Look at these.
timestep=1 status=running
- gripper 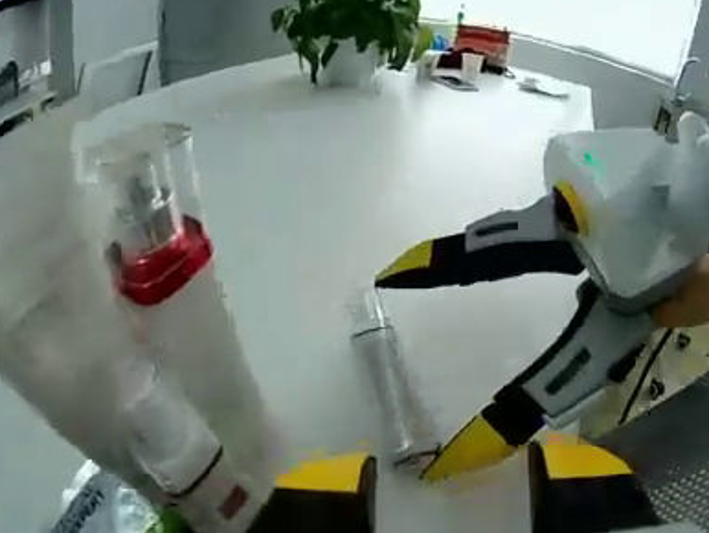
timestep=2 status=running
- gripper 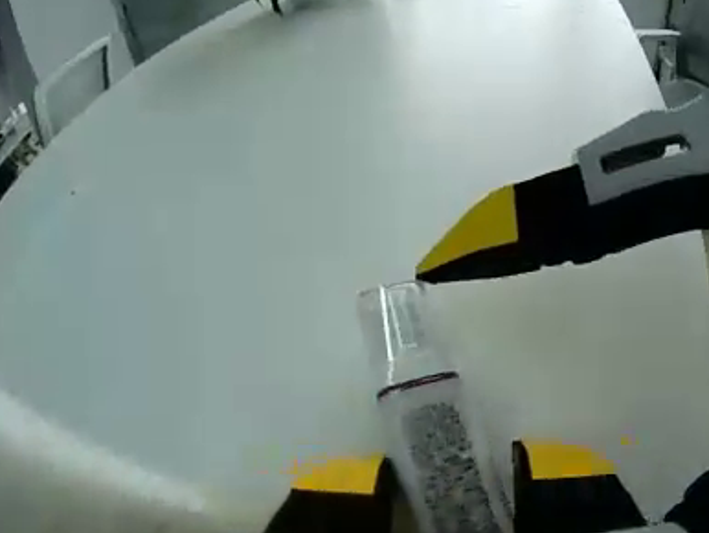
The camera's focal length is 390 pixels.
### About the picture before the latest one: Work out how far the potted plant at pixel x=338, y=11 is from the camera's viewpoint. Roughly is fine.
~28 inches

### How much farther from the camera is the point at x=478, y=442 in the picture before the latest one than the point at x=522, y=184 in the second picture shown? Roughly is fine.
2 inches

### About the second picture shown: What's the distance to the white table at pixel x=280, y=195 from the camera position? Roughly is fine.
~9 inches

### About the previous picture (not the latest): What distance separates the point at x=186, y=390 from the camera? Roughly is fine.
~6 inches

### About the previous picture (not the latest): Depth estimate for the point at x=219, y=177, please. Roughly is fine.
~18 inches

